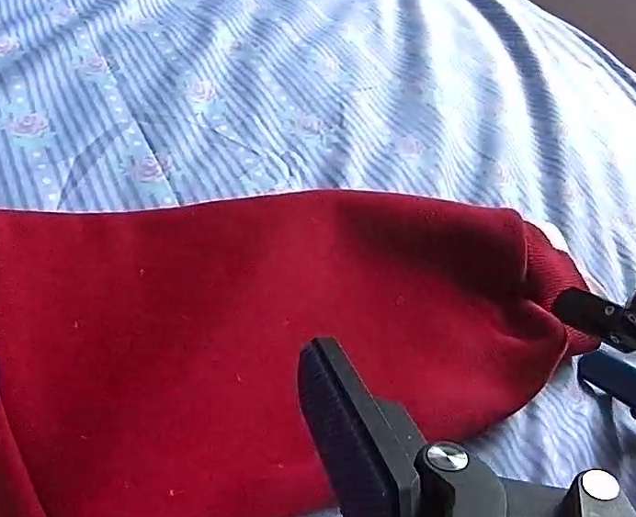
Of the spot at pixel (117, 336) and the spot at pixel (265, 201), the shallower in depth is the spot at pixel (117, 336).
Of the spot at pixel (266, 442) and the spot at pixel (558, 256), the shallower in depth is the spot at pixel (266, 442).
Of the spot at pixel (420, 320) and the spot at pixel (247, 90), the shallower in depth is the spot at pixel (420, 320).
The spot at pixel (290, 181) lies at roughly 29.1 centimetres from the camera.
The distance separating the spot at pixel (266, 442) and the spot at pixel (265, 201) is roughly 11.0 centimetres.
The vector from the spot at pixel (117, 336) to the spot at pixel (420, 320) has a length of 13.1 centimetres.
